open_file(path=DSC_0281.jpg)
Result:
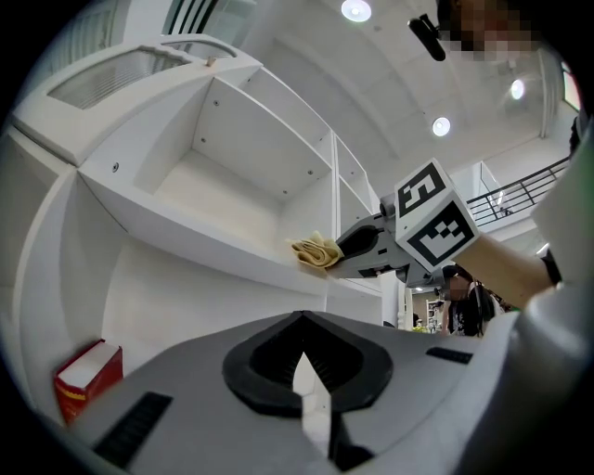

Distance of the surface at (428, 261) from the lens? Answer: Approximately 105 mm.
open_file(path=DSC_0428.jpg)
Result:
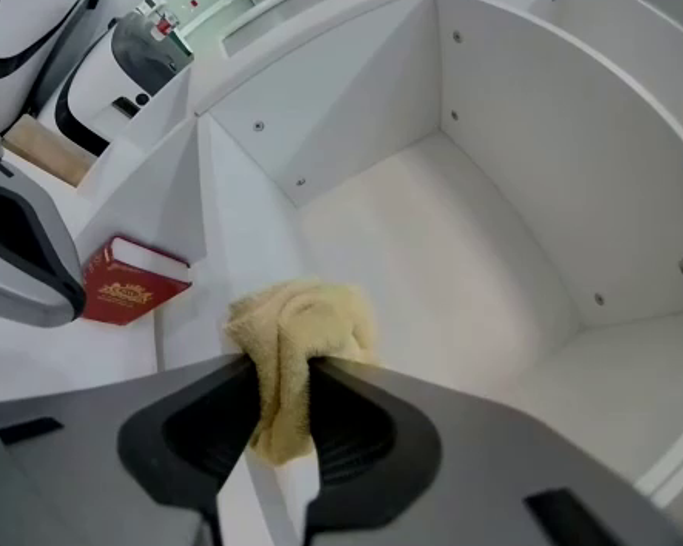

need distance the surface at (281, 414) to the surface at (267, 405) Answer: Approximately 7 mm.
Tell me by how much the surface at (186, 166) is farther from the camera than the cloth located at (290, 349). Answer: Approximately 133 mm.
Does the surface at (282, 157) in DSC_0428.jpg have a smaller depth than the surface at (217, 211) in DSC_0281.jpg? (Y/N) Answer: Y.
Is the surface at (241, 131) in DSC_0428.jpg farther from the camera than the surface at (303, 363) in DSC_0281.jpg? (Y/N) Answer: N.
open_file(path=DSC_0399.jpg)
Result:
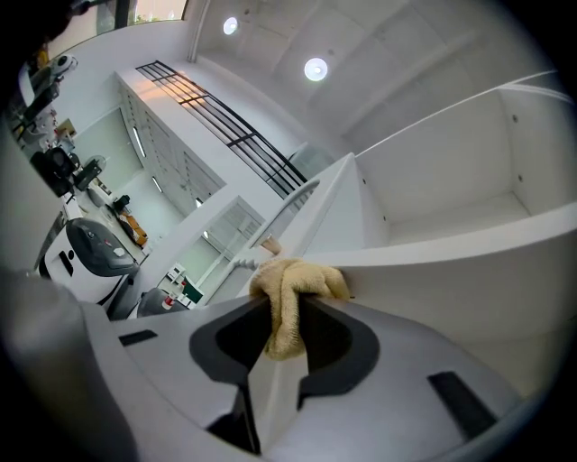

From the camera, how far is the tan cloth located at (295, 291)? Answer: Approximately 98 mm.
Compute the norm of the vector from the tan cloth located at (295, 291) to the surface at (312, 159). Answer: Approximately 3636 mm.
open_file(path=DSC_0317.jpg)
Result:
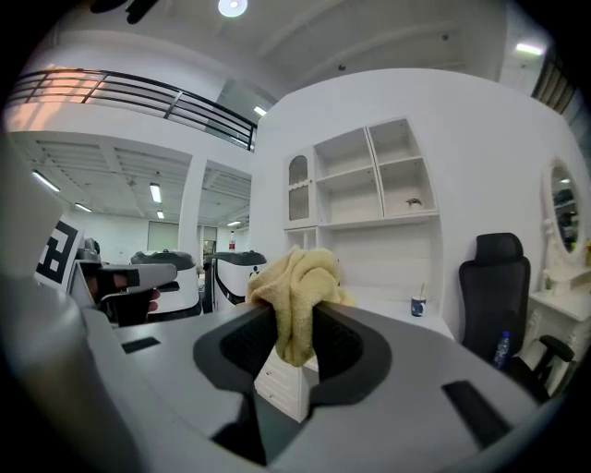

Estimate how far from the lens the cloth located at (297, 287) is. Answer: Approximately 99 mm.
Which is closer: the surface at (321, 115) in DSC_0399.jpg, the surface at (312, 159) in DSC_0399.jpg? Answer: The surface at (321, 115) in DSC_0399.jpg.
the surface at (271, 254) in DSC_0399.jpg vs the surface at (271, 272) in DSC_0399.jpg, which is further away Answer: The surface at (271, 254) in DSC_0399.jpg.
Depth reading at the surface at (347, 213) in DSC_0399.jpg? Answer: Approximately 217 mm.
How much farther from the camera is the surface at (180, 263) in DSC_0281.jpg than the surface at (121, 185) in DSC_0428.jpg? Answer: 82 mm.
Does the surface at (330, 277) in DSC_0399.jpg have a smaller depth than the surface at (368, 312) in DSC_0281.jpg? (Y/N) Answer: Y.
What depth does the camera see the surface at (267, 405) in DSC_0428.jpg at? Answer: Approximately 100 mm.
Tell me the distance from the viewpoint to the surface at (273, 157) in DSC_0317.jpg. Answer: Approximately 1763 mm.
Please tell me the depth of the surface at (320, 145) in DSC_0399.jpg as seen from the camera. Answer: Approximately 3067 mm.
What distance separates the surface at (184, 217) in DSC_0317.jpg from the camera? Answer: Approximately 1405 mm.
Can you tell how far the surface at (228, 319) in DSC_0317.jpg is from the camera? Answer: Approximately 65 mm.
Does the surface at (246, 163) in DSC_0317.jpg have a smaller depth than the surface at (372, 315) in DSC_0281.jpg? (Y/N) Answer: N.
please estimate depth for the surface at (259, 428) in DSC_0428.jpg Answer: Approximately 104 mm.
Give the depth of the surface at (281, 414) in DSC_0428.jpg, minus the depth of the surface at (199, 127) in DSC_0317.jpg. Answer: -1649 mm.
